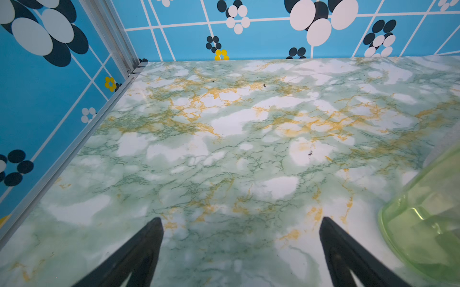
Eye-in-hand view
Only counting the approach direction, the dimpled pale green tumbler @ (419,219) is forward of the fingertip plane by 0.022 m.
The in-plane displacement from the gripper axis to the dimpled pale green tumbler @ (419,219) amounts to 0.142 m right and 0.025 m down.
